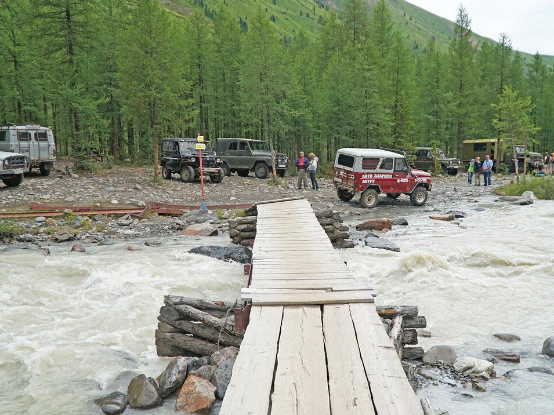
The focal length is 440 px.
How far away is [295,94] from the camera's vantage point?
33.3 m

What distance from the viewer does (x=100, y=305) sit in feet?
27.5

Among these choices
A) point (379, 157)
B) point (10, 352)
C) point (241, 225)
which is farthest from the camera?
point (379, 157)

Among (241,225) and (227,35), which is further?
(227,35)

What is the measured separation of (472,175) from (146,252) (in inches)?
1222

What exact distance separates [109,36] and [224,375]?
94.1ft

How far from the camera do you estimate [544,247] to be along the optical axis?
12648mm

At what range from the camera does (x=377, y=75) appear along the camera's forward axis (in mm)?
37794

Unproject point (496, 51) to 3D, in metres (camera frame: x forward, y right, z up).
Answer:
(52.00, 26.52, 18.77)

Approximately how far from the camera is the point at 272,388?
343cm

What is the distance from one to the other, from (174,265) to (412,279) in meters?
5.75

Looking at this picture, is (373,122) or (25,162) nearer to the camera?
(25,162)

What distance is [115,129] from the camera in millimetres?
33058

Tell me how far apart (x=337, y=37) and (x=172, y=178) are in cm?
2905

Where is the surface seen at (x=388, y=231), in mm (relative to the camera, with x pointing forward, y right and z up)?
(15487, 4002, -865)

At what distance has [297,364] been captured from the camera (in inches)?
148

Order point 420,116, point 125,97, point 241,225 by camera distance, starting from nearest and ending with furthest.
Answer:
point 241,225 < point 125,97 < point 420,116

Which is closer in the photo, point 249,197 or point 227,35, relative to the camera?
point 249,197

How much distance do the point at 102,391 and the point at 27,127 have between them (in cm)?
2097

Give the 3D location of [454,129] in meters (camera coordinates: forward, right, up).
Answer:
(47.16, 19.42, 8.53)

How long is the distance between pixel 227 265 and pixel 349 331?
22.4ft

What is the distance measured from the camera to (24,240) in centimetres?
1325

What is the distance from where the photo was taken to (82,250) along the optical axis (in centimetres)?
1221
